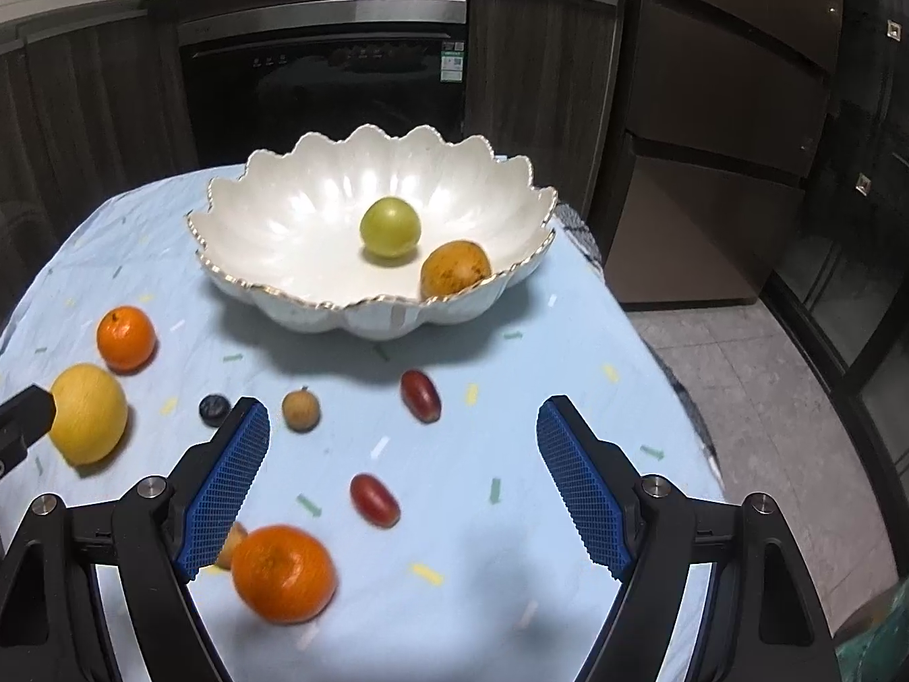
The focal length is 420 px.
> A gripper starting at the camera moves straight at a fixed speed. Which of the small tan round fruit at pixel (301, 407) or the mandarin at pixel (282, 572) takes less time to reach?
the mandarin
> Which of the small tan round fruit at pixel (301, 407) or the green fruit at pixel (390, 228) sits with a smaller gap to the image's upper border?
the green fruit
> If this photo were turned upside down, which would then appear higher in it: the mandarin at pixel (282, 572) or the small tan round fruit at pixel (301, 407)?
the mandarin
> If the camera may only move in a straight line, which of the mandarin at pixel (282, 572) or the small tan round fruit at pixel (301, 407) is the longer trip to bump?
the small tan round fruit
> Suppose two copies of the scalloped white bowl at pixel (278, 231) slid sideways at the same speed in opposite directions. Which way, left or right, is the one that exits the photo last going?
right
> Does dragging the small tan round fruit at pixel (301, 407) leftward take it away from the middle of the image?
yes
